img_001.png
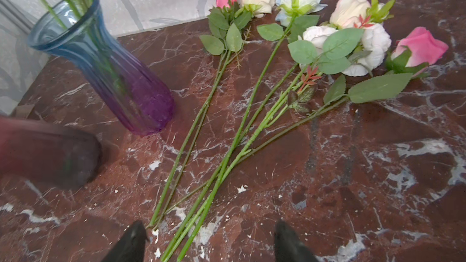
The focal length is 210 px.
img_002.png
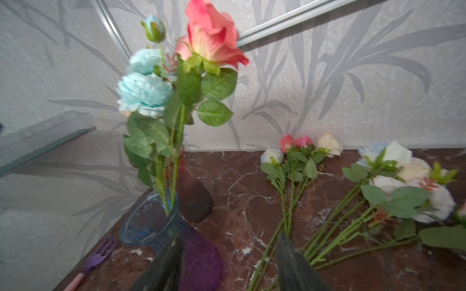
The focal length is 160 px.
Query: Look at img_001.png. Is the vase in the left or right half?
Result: left
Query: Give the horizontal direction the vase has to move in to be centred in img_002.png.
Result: right
